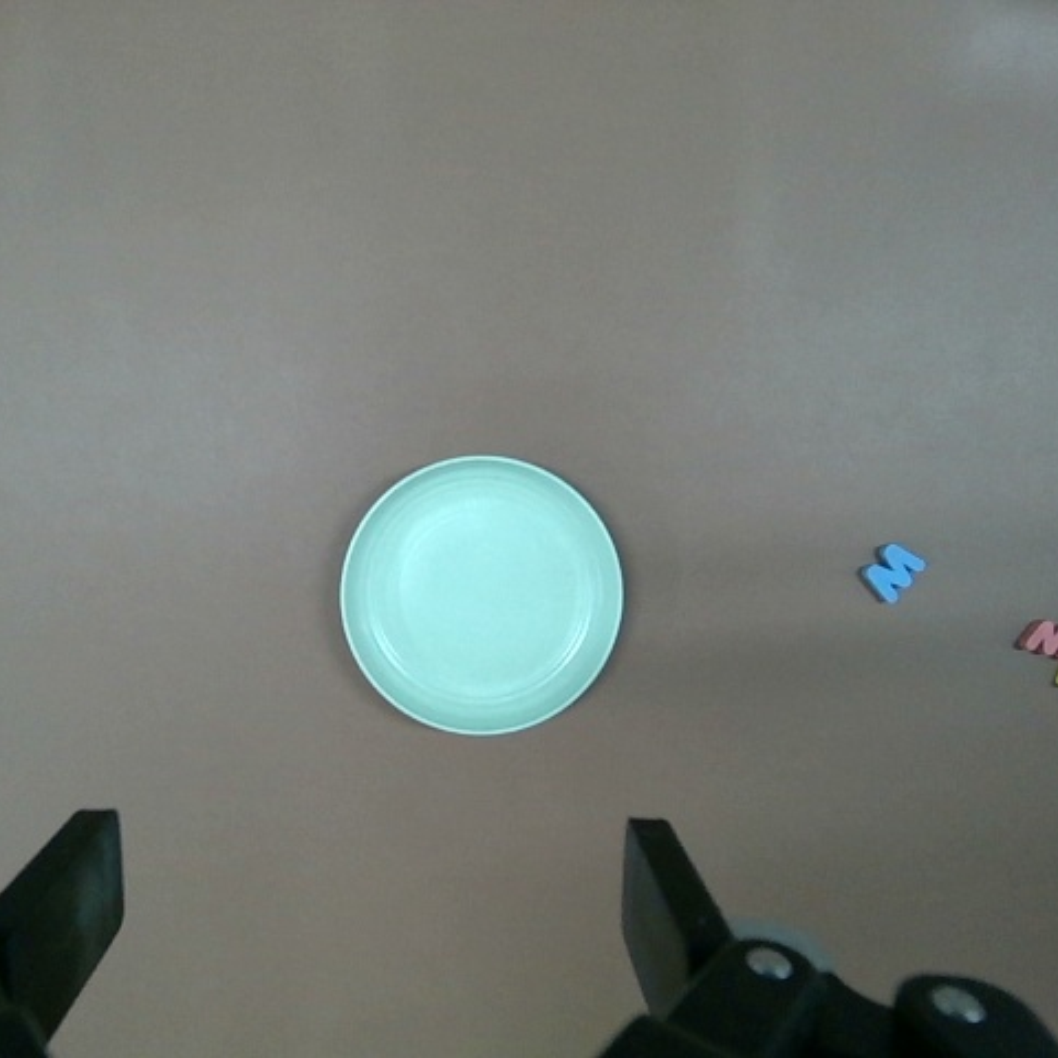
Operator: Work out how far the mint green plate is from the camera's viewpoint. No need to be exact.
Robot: 62 cm
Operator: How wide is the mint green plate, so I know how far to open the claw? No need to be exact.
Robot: 20 cm
